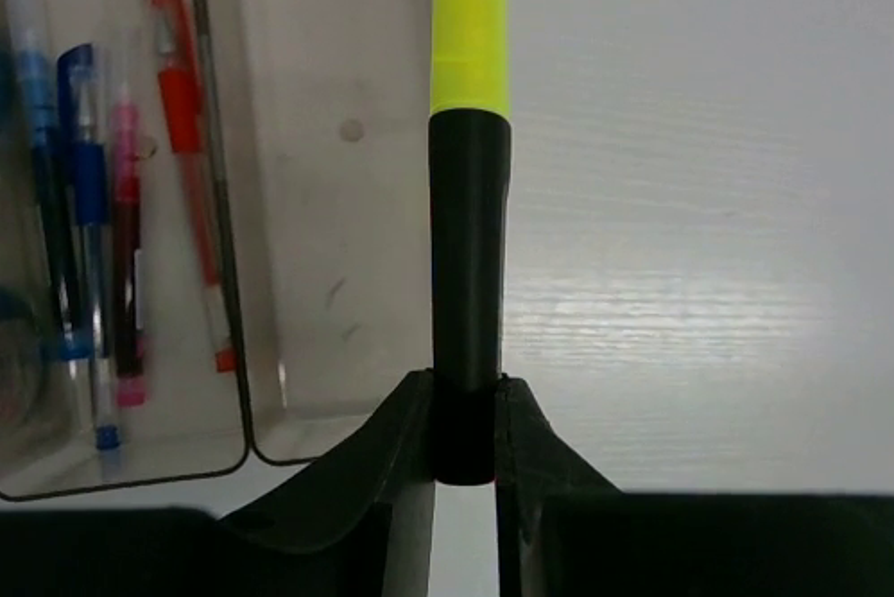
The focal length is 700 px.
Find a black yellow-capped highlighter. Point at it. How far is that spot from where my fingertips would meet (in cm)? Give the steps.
Where the fingertips would meet: pixel (462, 389), depth ≈ 14.9 cm
Black yellow-capped highlighter: pixel (470, 129), depth ≈ 13.1 cm
Forward = object depth - fingertip depth = 13.1 - 14.9 = -1.8 cm
Right of the fingertips ≈ 0.2 cm
Down from the fingertips ≈ -5.1 cm
Total distance = √(forward² + right² + down²) = √((-1.8)² + 0.2² + (-5.1)²) = 5.4 cm
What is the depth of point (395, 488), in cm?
8.6
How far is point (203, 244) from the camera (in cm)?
26.6
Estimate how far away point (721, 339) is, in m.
0.298
